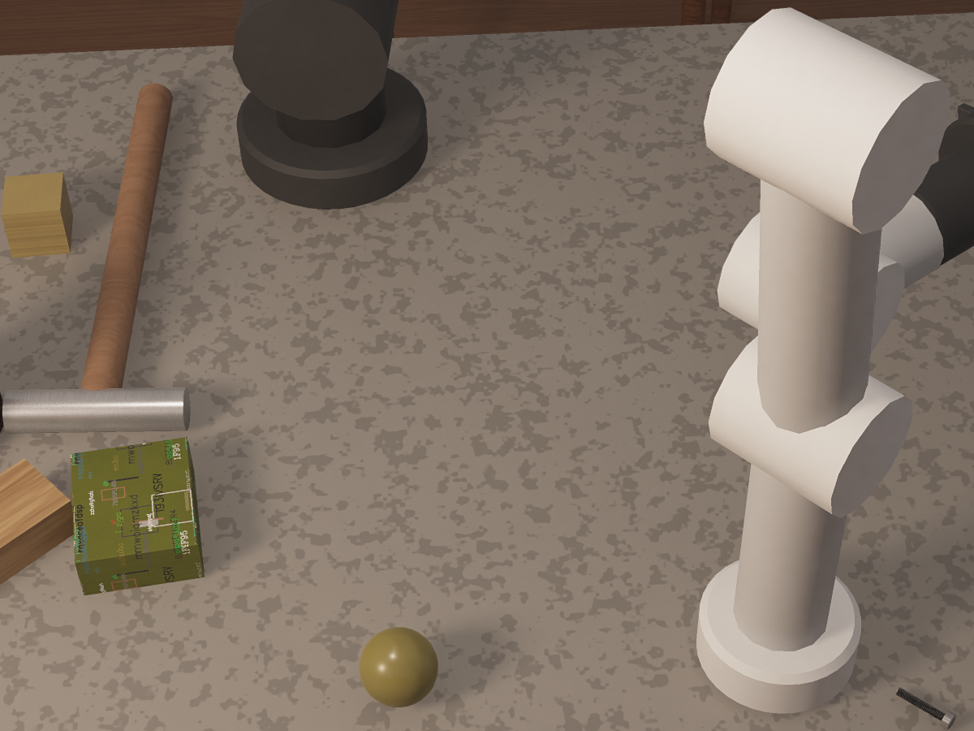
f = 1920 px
Is it the hammer at 115,311 or the bolt at 928,708 that's closer to the camera?
Answer:
bolt
Camera-to-cube at 37,214 range? (in inches) Leave out the unit.
Answer:
50.1
What's the depth of the ball at 398,667 in this frame? (in inches) Leave out the unit.
Answer:
39.9
For this image, determine the depth of point 129,506. (in inches) Leave out the unit.
Answer:
43.4
